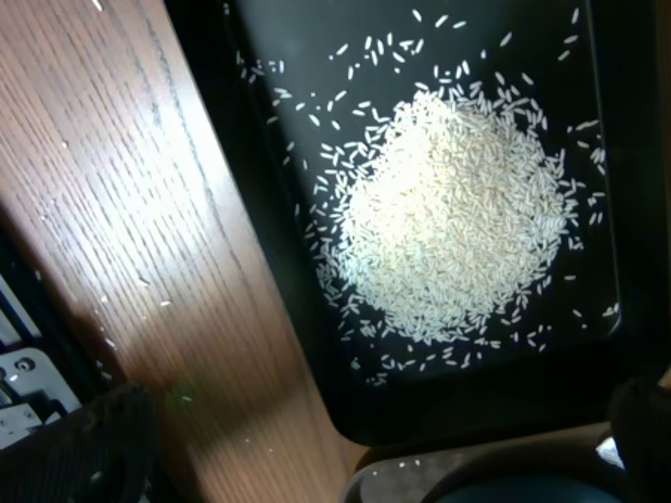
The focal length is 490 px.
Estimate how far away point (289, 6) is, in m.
0.225
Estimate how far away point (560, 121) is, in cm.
24.3
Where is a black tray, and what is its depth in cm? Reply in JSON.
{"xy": [530, 390], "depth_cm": 28.7}
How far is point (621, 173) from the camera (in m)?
0.249
